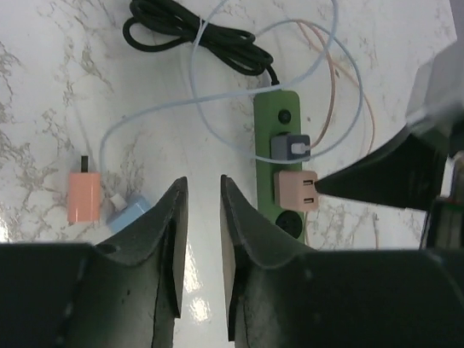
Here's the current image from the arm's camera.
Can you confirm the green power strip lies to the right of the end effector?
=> Yes.
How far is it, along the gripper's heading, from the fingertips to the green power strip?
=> Roughly 19.0 centimetres.
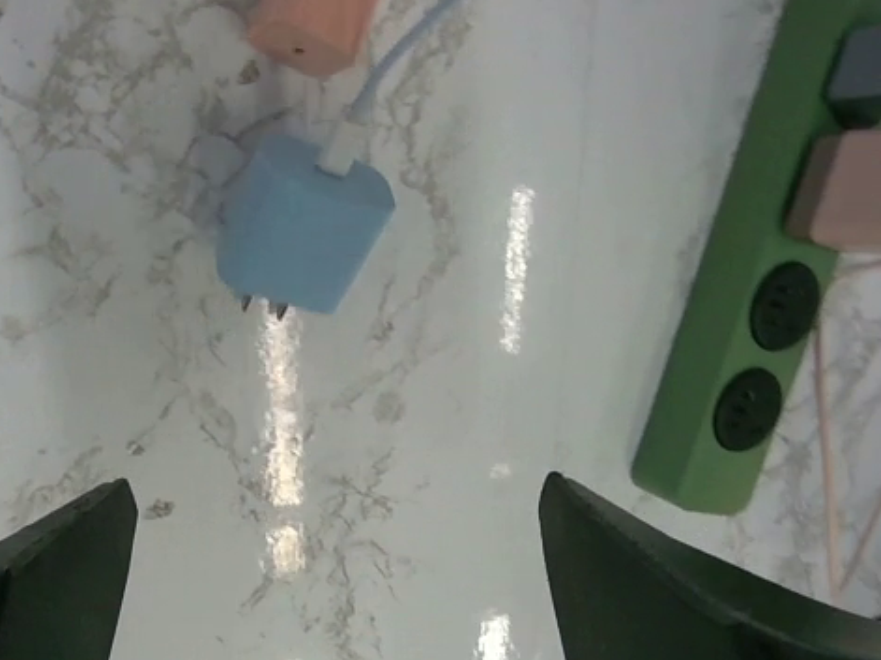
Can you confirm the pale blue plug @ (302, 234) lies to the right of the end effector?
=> No.
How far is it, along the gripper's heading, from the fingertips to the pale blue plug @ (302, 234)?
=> Roughly 9.5 centimetres.
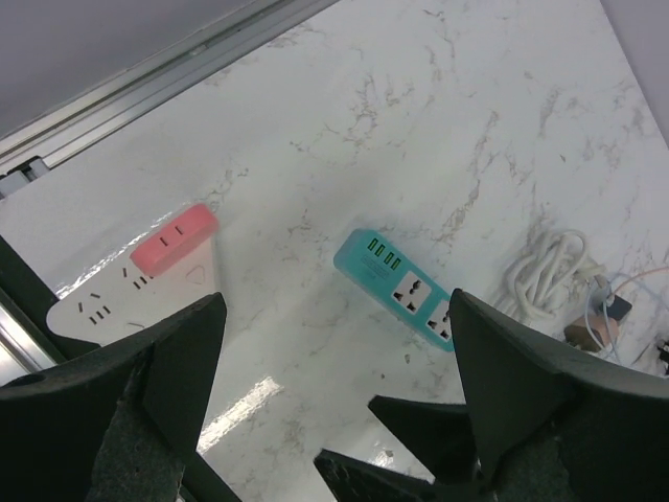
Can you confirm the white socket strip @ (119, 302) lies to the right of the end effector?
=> No.
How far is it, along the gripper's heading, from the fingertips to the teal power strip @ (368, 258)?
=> Roughly 16.8 centimetres.
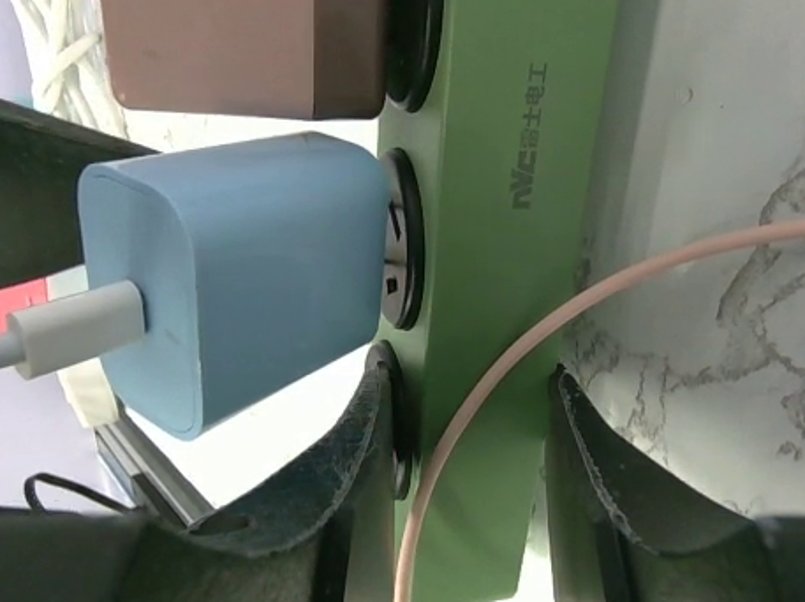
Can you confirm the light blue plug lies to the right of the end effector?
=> No.
